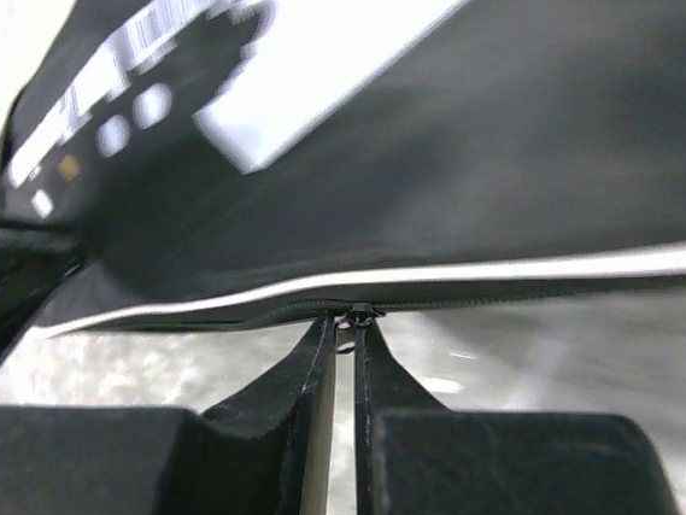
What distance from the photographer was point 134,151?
0.577ft

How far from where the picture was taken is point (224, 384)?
9.39 inches

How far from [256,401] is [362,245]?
0.066 meters

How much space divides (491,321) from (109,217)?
15.2 cm

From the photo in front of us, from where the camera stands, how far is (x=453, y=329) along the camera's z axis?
0.154m

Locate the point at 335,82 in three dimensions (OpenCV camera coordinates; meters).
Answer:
(-0.002, -0.051, 0.138)

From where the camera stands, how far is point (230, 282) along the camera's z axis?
167 millimetres

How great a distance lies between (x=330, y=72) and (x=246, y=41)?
2.9 cm

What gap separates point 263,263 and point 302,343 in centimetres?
4.8

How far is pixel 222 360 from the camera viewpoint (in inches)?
9.22

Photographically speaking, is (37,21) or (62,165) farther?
(37,21)

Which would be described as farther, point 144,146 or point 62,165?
point 62,165

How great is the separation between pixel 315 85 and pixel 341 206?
0.120 feet

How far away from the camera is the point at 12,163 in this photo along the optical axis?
222 millimetres

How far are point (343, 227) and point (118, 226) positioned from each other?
0.103 meters

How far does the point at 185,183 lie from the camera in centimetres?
17.0

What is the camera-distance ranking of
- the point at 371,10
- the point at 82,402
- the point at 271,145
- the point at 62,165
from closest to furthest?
the point at 371,10 < the point at 271,145 < the point at 62,165 < the point at 82,402

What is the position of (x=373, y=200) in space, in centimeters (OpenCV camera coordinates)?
(0.9, -1.6, 13.6)

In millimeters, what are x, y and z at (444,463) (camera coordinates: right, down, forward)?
(7, 14, 30)

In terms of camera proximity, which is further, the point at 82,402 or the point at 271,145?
the point at 82,402

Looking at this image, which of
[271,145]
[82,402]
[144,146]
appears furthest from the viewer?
[82,402]

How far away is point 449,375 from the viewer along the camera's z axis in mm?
160

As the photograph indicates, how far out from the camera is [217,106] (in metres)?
0.153
